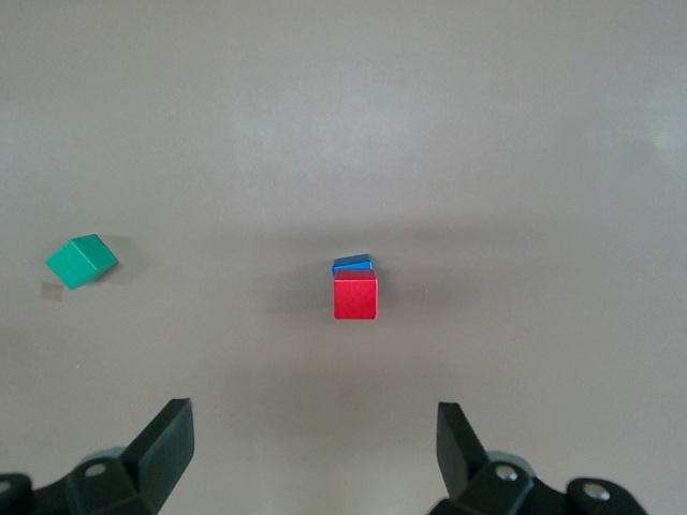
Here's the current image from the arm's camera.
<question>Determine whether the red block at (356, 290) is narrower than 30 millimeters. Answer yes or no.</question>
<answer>No</answer>
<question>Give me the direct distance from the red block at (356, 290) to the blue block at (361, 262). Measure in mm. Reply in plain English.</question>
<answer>The red block at (356, 290) and the blue block at (361, 262) sit about 63 millimeters from each other.</answer>
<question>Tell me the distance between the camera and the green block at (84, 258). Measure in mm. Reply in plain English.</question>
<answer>The green block at (84, 258) appears at a camera distance of 519 millimeters.</answer>
